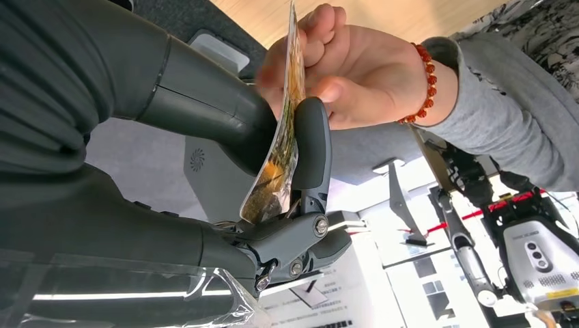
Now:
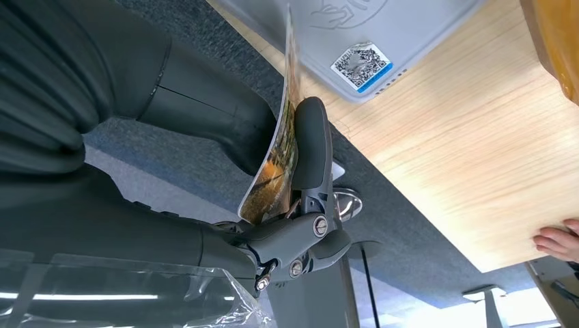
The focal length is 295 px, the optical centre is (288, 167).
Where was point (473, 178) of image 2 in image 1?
out of view
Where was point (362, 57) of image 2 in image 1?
out of view
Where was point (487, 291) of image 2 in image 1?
[391, 163]
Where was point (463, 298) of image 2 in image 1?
[373, 173]
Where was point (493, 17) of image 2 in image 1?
out of view
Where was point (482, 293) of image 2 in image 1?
[387, 166]
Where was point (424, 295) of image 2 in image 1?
[342, 175]
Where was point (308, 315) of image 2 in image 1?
[223, 186]
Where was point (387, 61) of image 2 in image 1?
out of view
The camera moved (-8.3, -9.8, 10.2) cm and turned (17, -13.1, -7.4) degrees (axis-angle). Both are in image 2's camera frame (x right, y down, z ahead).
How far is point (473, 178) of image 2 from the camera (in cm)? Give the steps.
Same point in image 1: out of view, so can't triangulate
Estimated depth ≈ 27.6 cm
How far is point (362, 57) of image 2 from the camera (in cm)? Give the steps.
Same point in image 1: out of view, so can't triangulate
Estimated depth ≈ 15.6 cm
